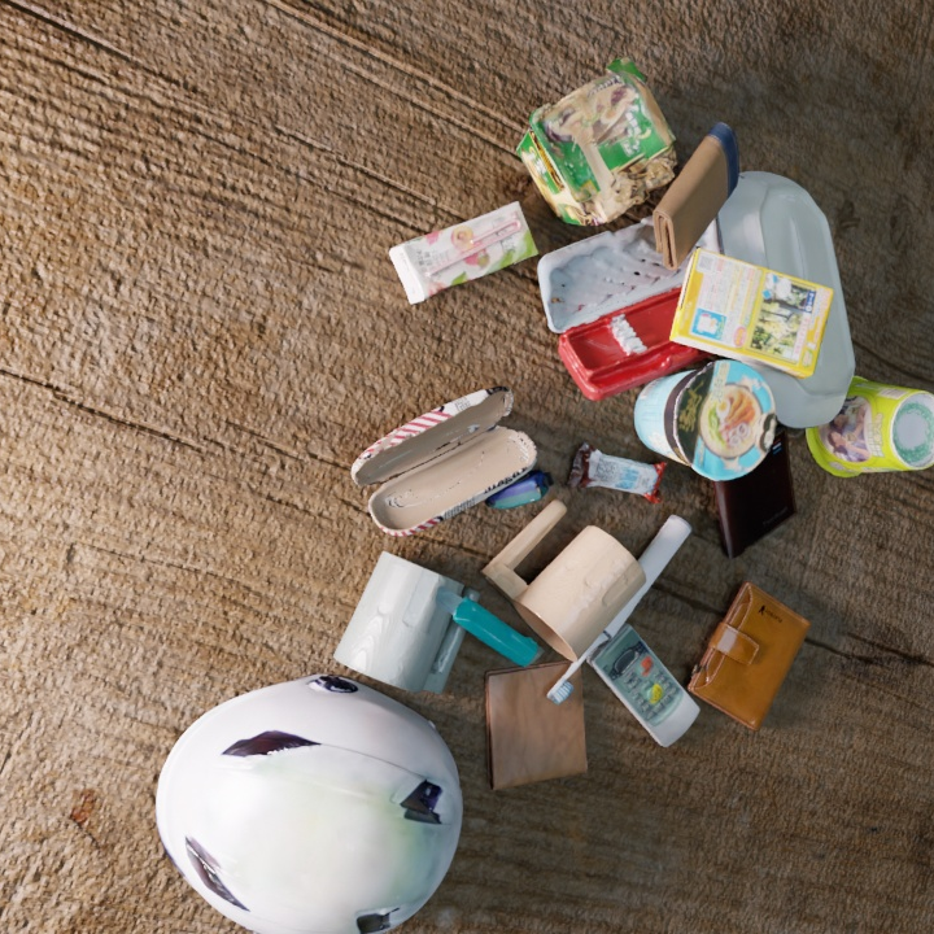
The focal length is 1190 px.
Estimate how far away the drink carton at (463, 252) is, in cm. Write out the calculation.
Edge pixels: (398, 277), (527, 224)
Real span ≈ 12.6 cm
Span in pixels = sqrt((527 - 398)^2 + (277 - 224)^2) = 139 px
Depth = focal length * real span / span in pixels = 1190 * 12.6 / 139 = 107.9 cm
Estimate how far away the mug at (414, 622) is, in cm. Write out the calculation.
Edge pixels: (428, 569), (383, 683)
Real span ≈ 11.0 cm
Span in pixels = sqrt((428 - 383)^2 + (683 - 569)^2) = 123 px
Depth = focal length * real span / span in pixels = 1190 * 11.0 / 123 = 106.4 cm
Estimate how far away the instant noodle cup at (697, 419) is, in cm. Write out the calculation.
Edge pixels: (633, 419), (776, 419)
Real span ≈ 13.8 cm
Span in pixels = 776 - 633 = 143 px
Depth = focal length * real span / span in pixels = 1190 * 13.8 / 143 = 114.8 cm
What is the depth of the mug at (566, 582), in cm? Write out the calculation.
Edge pixels: (521, 530), (612, 620)
Real span ≈ 12.1 cm
Span in pixels = sqrt((612 - 521)^2 + (620 - 530)^2) = 128 px
Depth = focal length * real span / span in pixels = 1190 * 12.1 / 128 = 112.5 cm
